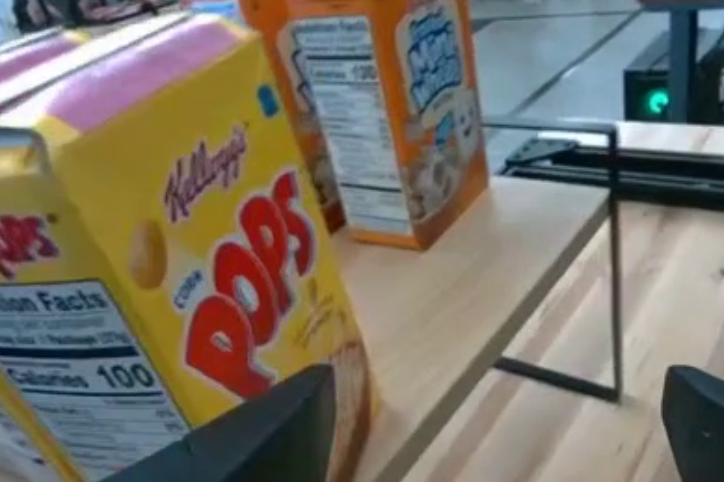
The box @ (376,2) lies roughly 0.17 metres from the fingertips.
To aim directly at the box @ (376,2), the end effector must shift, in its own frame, up.
